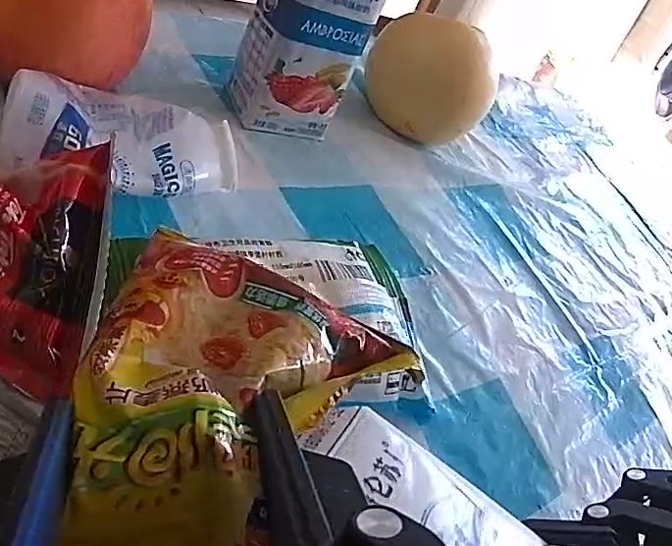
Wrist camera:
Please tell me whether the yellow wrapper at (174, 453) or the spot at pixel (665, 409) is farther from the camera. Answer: the spot at pixel (665, 409)
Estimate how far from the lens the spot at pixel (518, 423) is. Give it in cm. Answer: 23.7 centimeters
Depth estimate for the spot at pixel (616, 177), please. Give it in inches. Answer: 20.9 inches
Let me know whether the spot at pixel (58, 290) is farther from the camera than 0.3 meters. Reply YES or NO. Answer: NO
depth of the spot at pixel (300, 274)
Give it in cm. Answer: 19.6 centimeters
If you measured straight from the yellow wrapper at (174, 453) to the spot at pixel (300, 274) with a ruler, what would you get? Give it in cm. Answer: 10.0 centimeters
